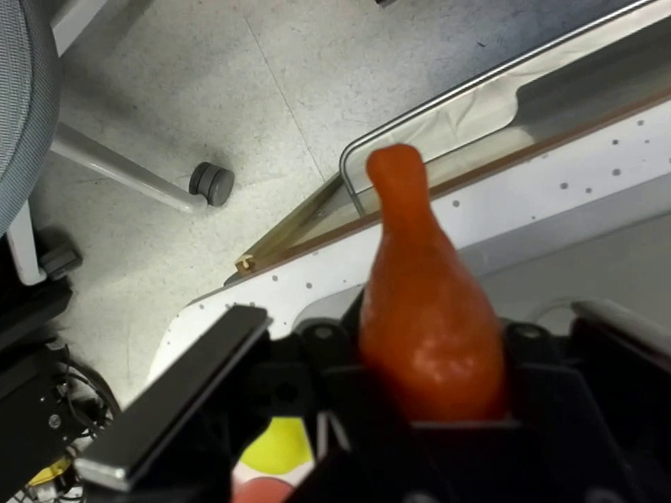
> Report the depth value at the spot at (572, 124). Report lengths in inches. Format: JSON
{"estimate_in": 10}
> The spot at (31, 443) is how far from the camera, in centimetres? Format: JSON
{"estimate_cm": 95}
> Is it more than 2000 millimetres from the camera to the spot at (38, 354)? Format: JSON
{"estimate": false}
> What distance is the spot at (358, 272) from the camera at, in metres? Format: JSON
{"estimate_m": 0.24}
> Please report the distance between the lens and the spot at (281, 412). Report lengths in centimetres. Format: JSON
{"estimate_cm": 12}
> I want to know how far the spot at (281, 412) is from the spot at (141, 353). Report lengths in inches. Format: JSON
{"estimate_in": 39}
